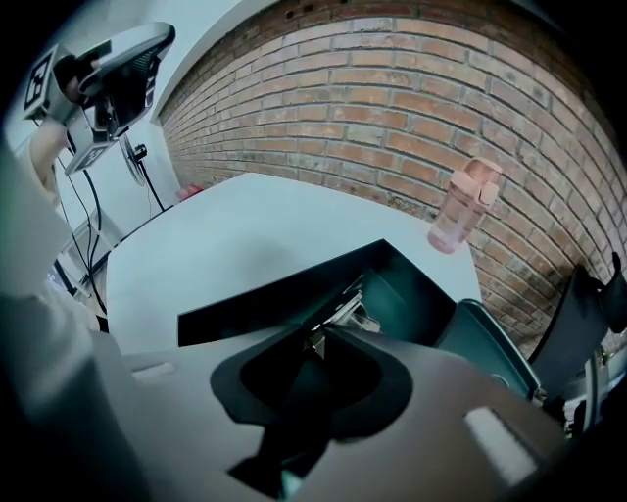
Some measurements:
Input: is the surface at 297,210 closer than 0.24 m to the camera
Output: No.
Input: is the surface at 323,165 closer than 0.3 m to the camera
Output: No.
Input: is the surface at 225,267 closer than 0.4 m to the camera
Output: Yes.
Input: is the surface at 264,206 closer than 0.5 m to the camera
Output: Yes.
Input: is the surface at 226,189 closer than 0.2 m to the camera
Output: No.
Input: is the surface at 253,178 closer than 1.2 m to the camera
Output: Yes.
